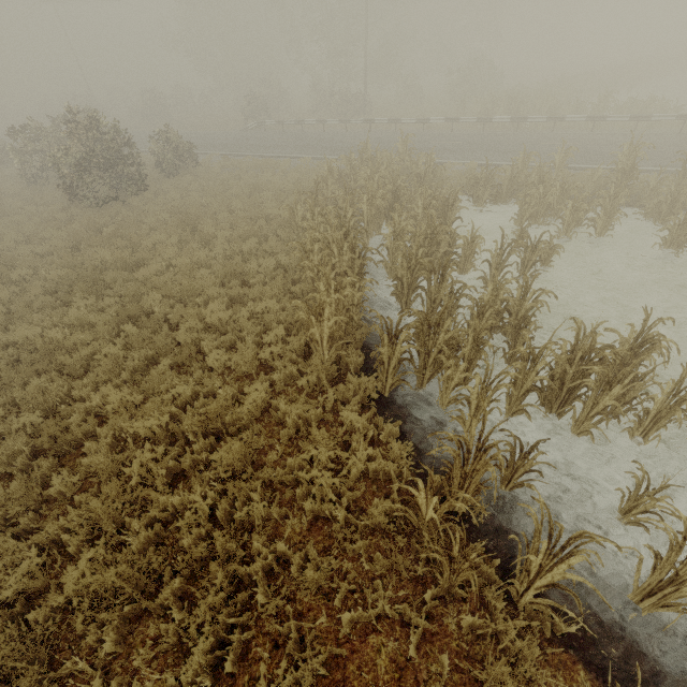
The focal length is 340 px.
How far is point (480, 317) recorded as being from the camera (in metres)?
6.49

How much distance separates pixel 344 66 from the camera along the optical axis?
3228 cm

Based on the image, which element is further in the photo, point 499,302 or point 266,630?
point 499,302

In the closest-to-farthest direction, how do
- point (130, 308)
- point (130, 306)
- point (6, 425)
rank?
1. point (6, 425)
2. point (130, 308)
3. point (130, 306)

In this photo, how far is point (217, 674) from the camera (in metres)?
3.64

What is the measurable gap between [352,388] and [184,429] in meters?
2.97

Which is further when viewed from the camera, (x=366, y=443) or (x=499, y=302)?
(x=499, y=302)

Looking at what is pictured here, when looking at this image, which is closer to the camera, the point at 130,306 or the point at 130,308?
the point at 130,308

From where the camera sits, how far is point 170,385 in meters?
6.77

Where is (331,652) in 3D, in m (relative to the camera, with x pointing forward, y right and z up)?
(3.68, -0.13, -3.31)

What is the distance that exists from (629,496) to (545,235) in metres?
10.4

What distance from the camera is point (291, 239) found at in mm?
11211

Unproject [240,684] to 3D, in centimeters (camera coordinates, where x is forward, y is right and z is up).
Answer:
(357, -107, -355)

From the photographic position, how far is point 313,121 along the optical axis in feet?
88.5

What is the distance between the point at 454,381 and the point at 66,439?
672cm

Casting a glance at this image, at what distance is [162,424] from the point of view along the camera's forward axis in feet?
18.7

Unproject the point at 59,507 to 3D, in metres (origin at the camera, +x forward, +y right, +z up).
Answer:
(5.22, -4.31, -2.49)

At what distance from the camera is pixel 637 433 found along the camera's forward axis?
536 cm

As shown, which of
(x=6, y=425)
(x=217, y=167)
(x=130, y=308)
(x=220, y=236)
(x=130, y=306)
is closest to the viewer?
(x=6, y=425)
